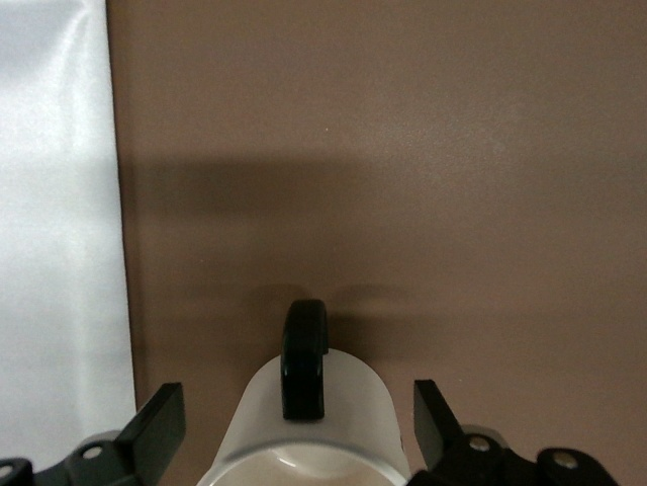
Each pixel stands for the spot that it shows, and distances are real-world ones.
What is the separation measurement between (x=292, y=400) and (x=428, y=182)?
0.405 feet

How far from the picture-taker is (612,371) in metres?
0.216

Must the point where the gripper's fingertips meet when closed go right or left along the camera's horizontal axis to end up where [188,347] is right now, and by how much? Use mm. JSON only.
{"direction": "left", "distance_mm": 68}

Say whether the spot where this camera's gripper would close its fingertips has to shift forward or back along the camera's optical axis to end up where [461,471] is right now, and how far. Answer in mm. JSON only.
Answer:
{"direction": "back", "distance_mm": 71}

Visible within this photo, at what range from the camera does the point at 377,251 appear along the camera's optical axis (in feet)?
0.682

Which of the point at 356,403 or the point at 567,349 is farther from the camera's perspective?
the point at 567,349

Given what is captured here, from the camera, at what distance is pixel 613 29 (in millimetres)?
183

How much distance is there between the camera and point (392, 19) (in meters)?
0.185

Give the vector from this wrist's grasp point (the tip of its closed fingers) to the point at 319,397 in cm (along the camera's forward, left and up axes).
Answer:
(-2.0, -0.9, 0.4)

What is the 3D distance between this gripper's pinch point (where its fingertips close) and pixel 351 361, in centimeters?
5.1

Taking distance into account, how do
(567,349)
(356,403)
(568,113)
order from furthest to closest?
1. (567,349)
2. (568,113)
3. (356,403)

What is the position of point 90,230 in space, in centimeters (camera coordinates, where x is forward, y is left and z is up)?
(21.0, 12.8, 0.8)

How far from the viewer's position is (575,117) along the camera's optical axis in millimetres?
191

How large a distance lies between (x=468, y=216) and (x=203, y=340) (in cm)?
16.0

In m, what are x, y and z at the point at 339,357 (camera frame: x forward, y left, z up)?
(0.207, -0.007, -0.060)

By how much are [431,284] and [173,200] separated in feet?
0.473

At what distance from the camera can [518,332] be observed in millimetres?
214

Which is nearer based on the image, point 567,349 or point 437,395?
point 437,395

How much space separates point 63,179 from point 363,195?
159 millimetres

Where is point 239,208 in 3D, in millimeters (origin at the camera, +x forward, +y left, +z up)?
(206, 46, 19)

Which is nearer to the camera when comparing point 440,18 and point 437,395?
point 437,395

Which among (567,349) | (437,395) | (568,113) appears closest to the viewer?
(437,395)

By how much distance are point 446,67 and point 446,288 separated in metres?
0.112

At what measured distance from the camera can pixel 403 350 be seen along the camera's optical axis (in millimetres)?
219

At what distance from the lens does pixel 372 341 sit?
0.716ft

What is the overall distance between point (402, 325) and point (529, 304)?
6.9 cm

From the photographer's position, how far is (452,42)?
186 millimetres
